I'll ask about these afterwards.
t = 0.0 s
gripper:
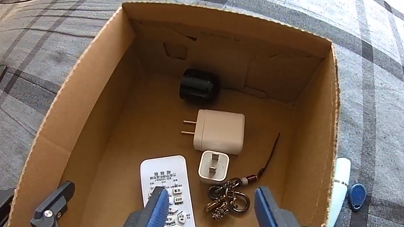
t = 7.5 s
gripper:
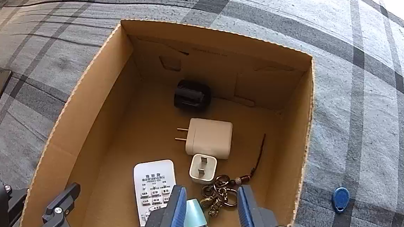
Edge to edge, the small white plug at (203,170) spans 27 mm.
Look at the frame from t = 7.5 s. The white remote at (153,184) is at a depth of 224 mm.
